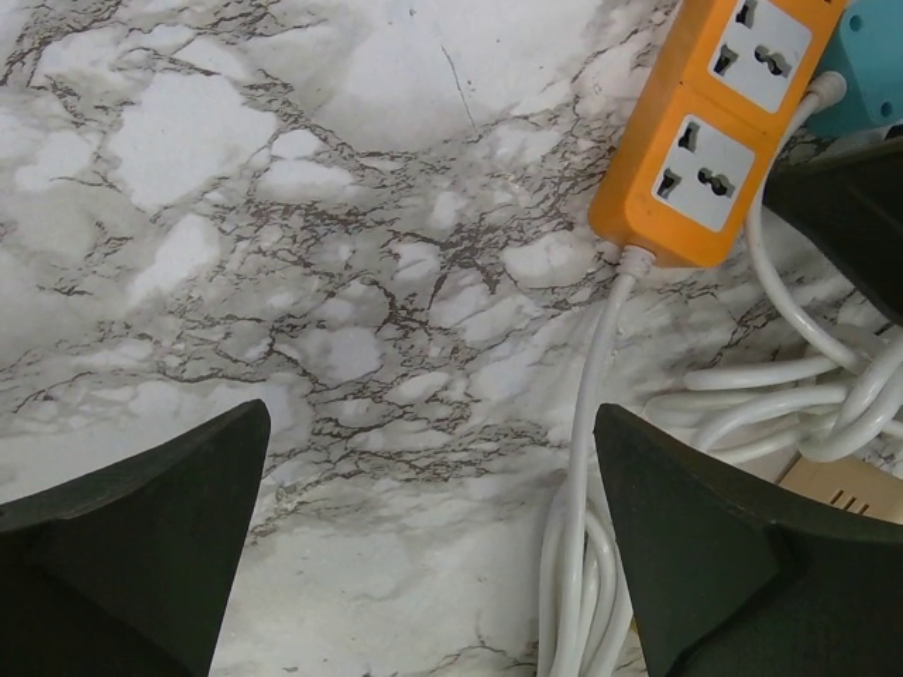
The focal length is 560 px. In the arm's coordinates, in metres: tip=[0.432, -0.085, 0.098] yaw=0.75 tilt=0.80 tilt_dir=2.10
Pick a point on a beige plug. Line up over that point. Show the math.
Beige plug: pixel (851, 485)
Spot straight below the gripper: (398, 372)
Offset right in the picture ~ 0.204 m
Offset up in the picture ~ -0.056 m
Picture right, in the arm's axes = (cos(yaw), sin(yaw)) = (cos(0.75), sin(0.75)) = (0.732, 0.682)
Picture up, in the arm's axes = (-sin(yaw), cos(yaw)) = (-0.682, 0.732)
Move = offset right * picture right + offset up * picture up = 0.204 * (0.732, 0.682) + (-0.056) * (-0.682, 0.732) = (0.188, 0.098) m
New position = tip + move = (0.432, -0.085) + (0.188, 0.098) = (0.620, 0.013) m
Length of the move = sqrt(0.188**2 + 0.098**2) = 0.212 m
Already lined up (within 0.02 m)? 0.212 >= 0.02, so no
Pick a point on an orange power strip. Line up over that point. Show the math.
Orange power strip: pixel (735, 66)
Spot straight below the gripper: (398, 372)
Offset right in the picture ~ 0.122 m
Offset up in the picture ~ 0.116 m
Picture right, in the arm's axes = (cos(yaw), sin(yaw)) = (cos(0.75), sin(0.75)) = (0.732, 0.682)
Picture up, in the arm's axes = (-sin(yaw), cos(yaw)) = (-0.682, 0.732)
Move = offset right * picture right + offset up * picture up = 0.122 * (0.732, 0.682) + 0.116 * (-0.682, 0.732) = (0.010, 0.168) m
New position = tip + move = (0.432, -0.085) + (0.010, 0.168) = (0.442, 0.083) m
Length of the move = sqrt(0.010**2 + 0.168**2) = 0.168 m
Already lined up (within 0.02 m)? 0.168 >= 0.02, so no
